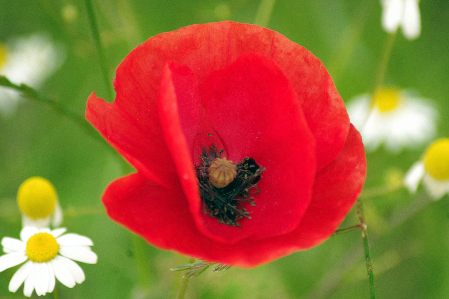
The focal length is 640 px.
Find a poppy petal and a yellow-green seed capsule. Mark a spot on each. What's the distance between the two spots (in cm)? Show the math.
Poppy petal: pixel (188, 240), depth ~ 14.4 cm
Yellow-green seed capsule: pixel (222, 172), depth ~ 16.2 cm
Gap in the image plane ~ 1.6 cm
Depth gap = 16.2 - 14.4 = 1.8 cm
Distance = sqrt(gap in the image plane**2 + depth gap**2) = sqrt(1.6**2 + 1.8**2) = 2.4 cm
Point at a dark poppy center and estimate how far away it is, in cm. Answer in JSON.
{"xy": [231, 193], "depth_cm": 17.0}
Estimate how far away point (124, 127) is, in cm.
15.2
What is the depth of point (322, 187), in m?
0.16
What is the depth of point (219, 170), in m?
0.16
